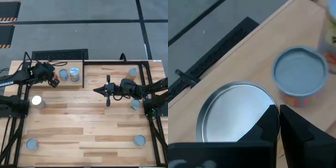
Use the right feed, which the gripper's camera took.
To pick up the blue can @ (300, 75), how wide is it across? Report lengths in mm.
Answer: 65 mm
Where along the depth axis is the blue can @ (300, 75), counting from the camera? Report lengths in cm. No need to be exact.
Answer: 18 cm
